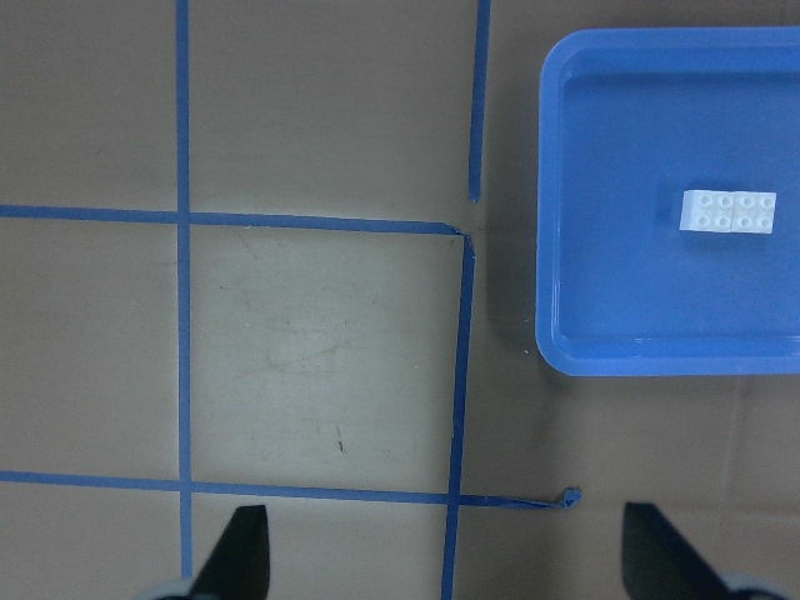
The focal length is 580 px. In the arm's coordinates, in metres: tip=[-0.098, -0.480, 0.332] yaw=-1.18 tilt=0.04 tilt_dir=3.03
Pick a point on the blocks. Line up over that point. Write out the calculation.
Blocks: at (728, 213)
Where the gripper would land: (425, 314)
Gap right in the picture ≈ 0.237 m
Gap up in the picture ≈ 0.083 m
Picture right, in the arm's axes = (cos(yaw), sin(yaw)) = (cos(-1.18), sin(-1.18)) = (0.381, -0.925)
Picture up, in the arm's axes = (-sin(yaw), cos(yaw)) = (0.925, 0.381)
Move = gap right * picture right + gap up * picture up = 0.237 * (0.381, -0.925) + 0.083 * (0.925, 0.381) = (0.167, -0.188) m
Target = tip + move = (-0.098, -0.480) + (0.167, -0.188) = (0.069, -0.668) m
Length of the move = sqrt(0.167^2 + (-0.188)^2) = 0.251 m
Lined up before the move (within 0.02 m)? 0.251 >= 0.02, so no
